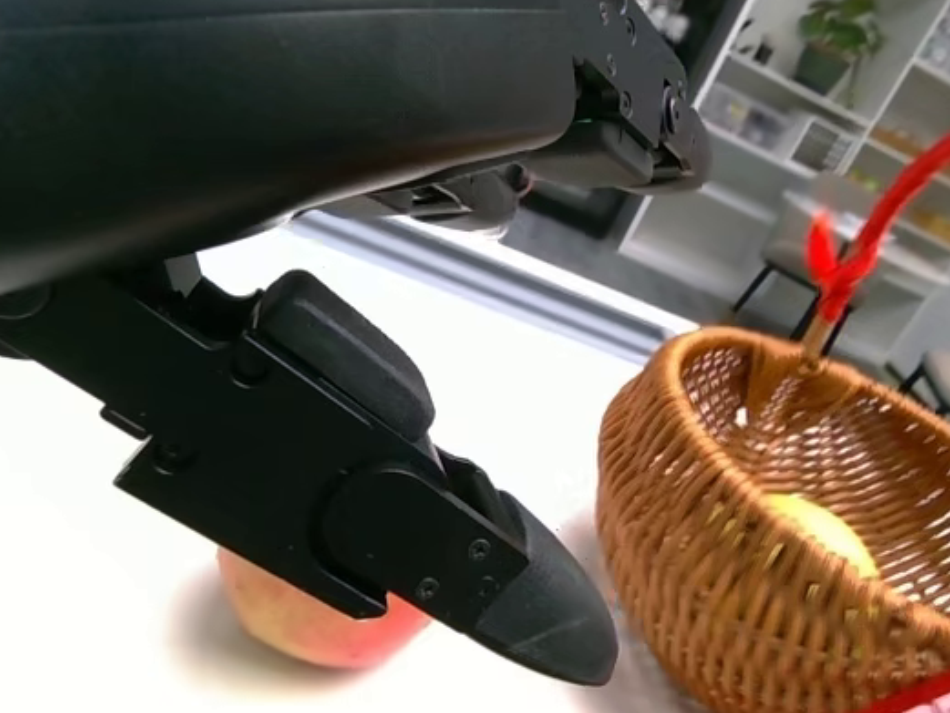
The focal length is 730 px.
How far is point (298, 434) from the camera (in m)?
0.087
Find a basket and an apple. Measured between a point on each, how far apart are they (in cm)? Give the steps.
Basket: at (764, 622), depth: about 18.3 cm
Apple: at (278, 613), depth: about 17.5 cm
Offset in the image plane: about 12.1 cm
Depth offset = 18.3 - 17.5 = 0.8 cm
Distance = sqrt(offset in the image plane^2 + depth offset^2) = sqrt(12.1^2 + 0.8^2) = 12.1 cm
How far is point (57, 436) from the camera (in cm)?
22.5
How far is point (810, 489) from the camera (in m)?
0.332
